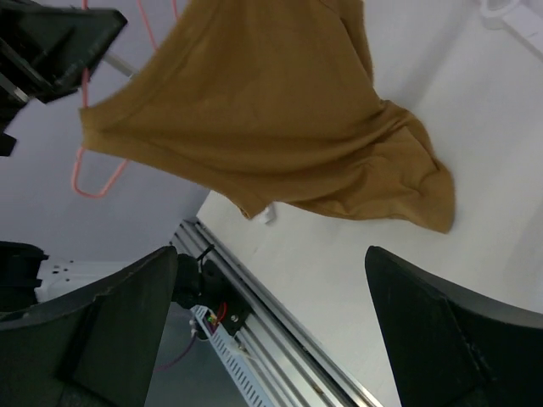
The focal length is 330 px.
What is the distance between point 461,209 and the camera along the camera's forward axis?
0.443 meters

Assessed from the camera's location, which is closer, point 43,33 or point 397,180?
point 43,33

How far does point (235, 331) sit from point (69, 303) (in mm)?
596

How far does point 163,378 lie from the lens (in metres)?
0.744

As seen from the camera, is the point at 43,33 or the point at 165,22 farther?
the point at 165,22

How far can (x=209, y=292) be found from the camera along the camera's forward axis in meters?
0.660

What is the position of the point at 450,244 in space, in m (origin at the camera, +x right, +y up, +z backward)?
(0.232, -0.049, -0.437)

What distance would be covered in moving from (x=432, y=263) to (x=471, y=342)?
41.3cm

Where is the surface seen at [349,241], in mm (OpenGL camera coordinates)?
(123, -56, -545)

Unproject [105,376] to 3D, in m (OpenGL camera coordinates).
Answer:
(-0.044, -0.044, -0.085)

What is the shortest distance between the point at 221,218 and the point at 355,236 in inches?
15.37

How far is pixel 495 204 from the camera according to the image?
416mm

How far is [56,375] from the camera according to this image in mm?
66

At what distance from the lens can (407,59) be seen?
1.987 feet

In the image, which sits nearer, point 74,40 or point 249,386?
point 74,40

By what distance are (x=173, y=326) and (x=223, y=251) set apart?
22.2cm

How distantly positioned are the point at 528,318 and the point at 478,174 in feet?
1.459

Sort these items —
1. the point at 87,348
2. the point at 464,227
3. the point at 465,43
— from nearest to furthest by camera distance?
the point at 87,348 → the point at 464,227 → the point at 465,43

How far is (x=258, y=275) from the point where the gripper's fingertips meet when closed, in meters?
0.525

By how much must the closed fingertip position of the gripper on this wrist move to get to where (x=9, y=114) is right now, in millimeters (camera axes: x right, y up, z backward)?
(-245, 106, -157)

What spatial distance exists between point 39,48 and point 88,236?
64.2 centimetres

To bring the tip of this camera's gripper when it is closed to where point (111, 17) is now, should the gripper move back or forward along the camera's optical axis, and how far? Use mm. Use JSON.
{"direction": "forward", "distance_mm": 115}

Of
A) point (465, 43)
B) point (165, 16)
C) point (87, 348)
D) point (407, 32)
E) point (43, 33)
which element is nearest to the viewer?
point (87, 348)

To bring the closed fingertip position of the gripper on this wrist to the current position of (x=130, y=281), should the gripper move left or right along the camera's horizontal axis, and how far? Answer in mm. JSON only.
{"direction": "left", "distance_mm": 42}

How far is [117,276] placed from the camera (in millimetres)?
105

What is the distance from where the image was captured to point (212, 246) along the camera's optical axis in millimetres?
779

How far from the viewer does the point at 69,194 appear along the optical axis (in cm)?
75.4
